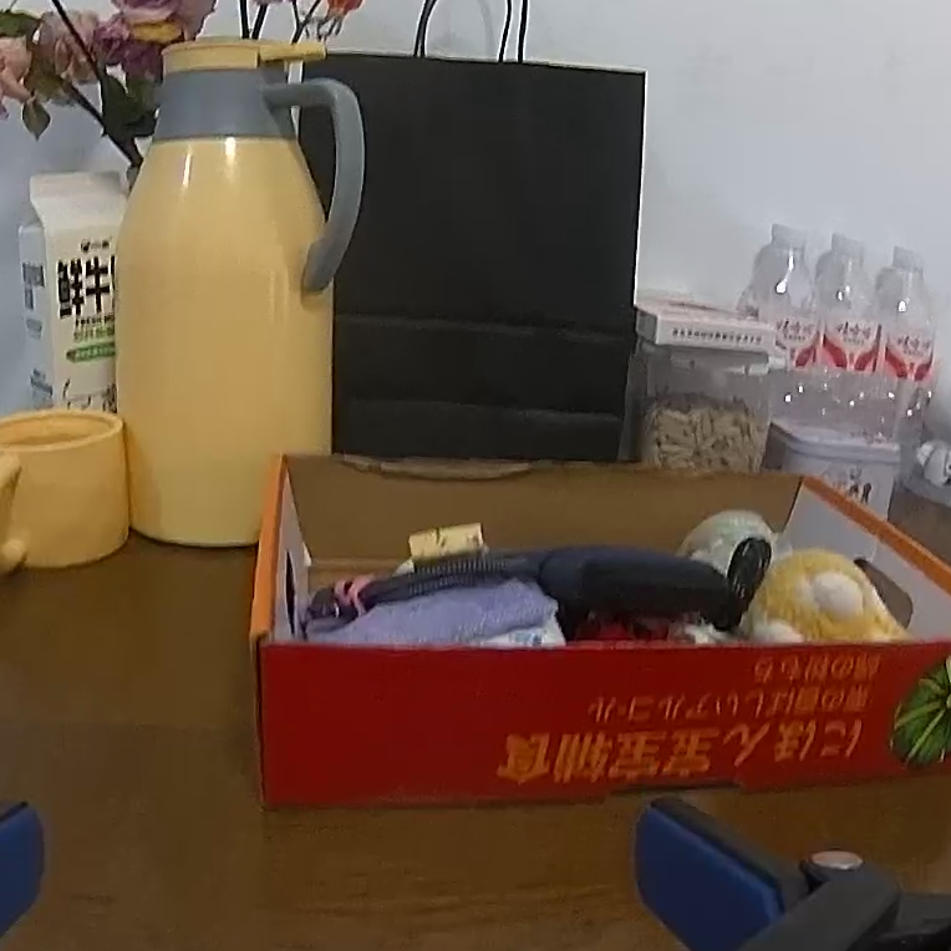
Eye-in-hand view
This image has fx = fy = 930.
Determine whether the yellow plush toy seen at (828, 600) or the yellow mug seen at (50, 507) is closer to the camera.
The nearer one is the yellow plush toy.
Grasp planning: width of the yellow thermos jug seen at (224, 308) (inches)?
Roughly 5.2in.
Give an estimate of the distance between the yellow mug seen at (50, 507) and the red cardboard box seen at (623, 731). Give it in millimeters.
Close to 355mm.
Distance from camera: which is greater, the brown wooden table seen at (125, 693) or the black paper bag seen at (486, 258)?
I think the black paper bag.
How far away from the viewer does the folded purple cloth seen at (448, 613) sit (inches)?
It's 15.3in away.
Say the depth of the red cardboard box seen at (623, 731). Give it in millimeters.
Maybe 329mm.
